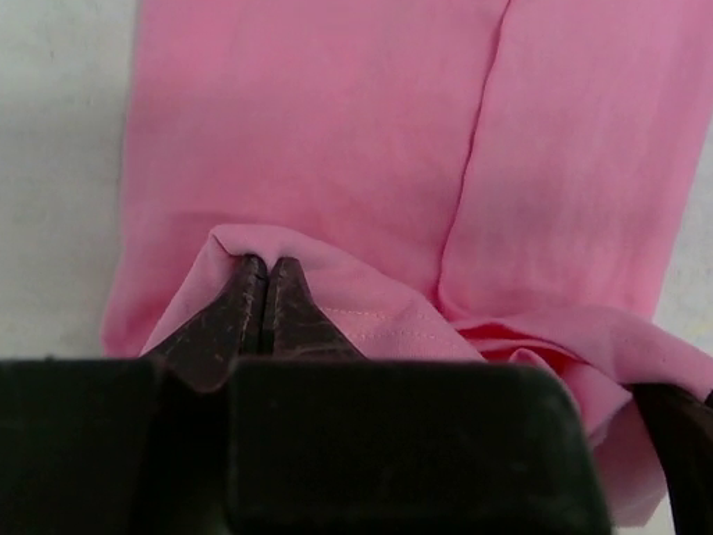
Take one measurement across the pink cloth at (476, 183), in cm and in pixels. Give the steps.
Actual size ≈ 22.0 cm
Opposite edges: (125, 163), (684, 195)
Size in the image = √((684 - 125)² + (195 - 163)²) = 560 px
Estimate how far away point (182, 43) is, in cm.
18.5
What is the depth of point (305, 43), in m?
0.190
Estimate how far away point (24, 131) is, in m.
0.183
